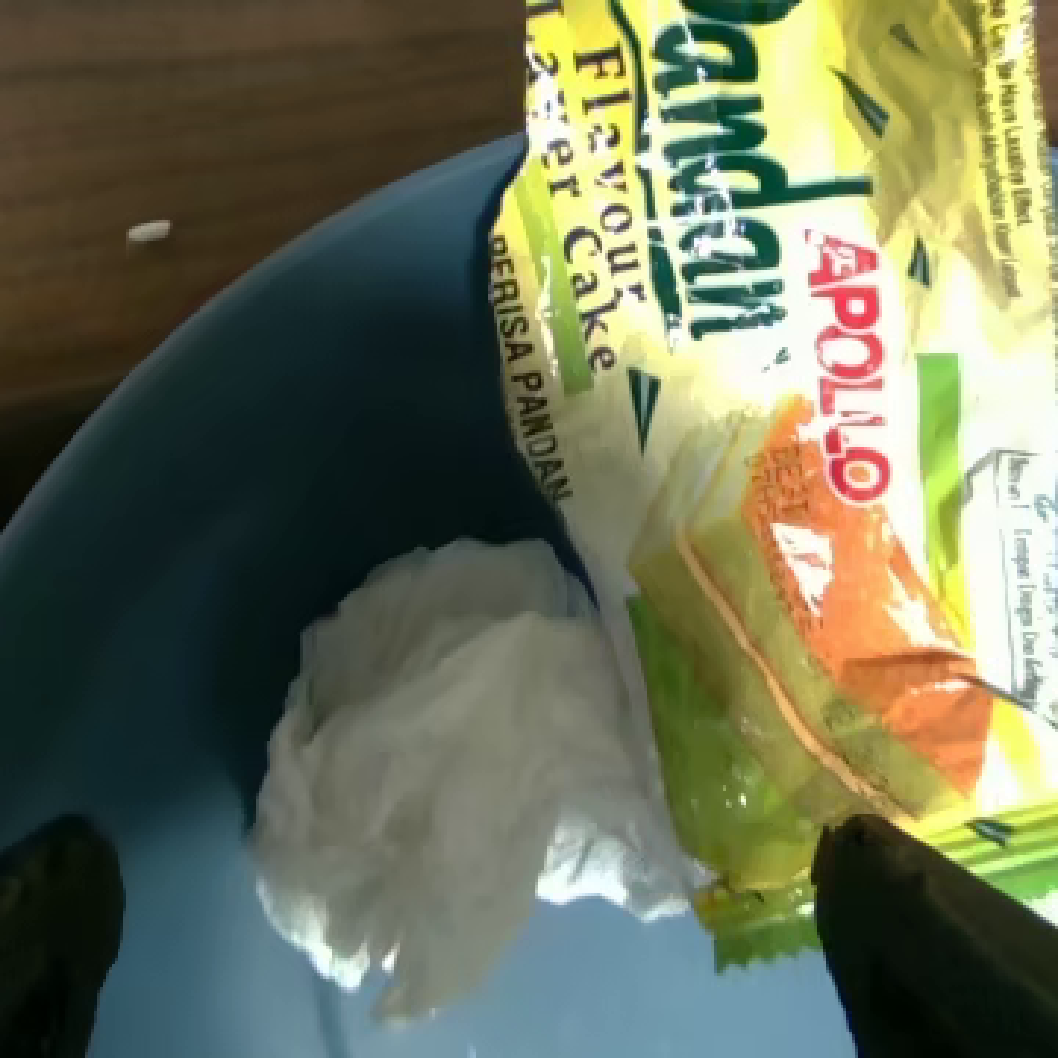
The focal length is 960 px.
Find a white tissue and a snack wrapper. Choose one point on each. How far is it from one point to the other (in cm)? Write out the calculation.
White tissue: at (462, 797), depth ≈ 10.3 cm
Snack wrapper: at (783, 280), depth ≈ 9.9 cm
Difference in the image plane ≈ 6.4 cm
Depth difference = 10.3 - 9.9 = 0.4 cm
Distance = √(difference in the image plane² + depth difference²) = √(6.4² + 0.4²) = 6.4 cm
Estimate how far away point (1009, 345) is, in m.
0.099
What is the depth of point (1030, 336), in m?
0.098
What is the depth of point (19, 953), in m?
0.080
